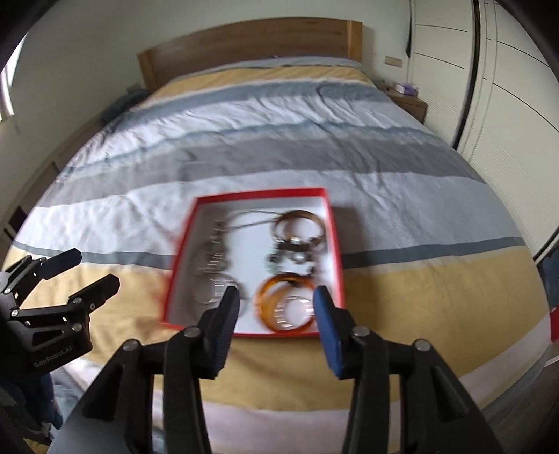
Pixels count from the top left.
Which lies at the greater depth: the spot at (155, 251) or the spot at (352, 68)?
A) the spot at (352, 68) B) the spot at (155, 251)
A)
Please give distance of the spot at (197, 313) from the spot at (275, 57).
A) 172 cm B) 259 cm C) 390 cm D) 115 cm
A)
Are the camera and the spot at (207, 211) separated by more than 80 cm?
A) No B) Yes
A)
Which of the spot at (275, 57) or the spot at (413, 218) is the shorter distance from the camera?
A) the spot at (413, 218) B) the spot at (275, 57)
A)
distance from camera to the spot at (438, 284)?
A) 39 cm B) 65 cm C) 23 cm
C)
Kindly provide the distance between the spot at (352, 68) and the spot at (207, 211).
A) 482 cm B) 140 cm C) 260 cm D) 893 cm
B)
